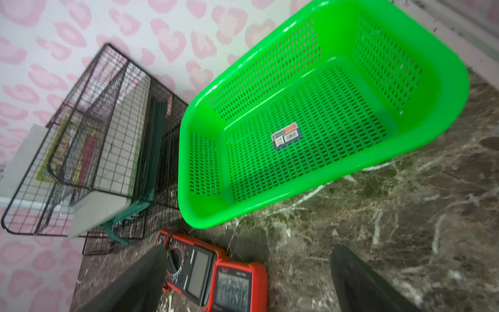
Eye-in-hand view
Input: How much farther forward along the approach axis is the orange multimeter than the fingertips (mm)?
Output: 89 millimetres or so.
Input: I'm aiming for the orange multimeter: left or right from here?
Output: For the orange multimeter, it's left.
Input: fingertips—the sticker distance (mm)?
Output: About 265 millimetres from the sticker.
